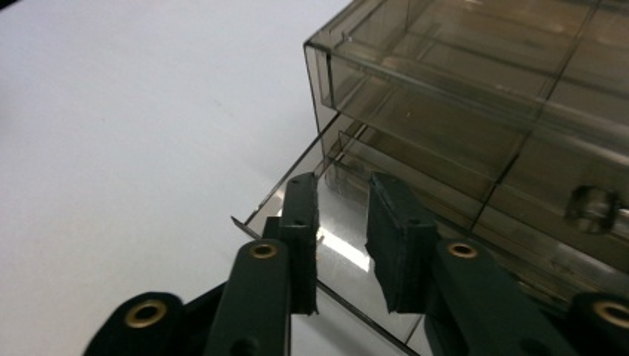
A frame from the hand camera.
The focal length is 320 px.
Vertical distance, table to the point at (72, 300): 0.0 centimetres.
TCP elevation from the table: 7.9 centimetres.
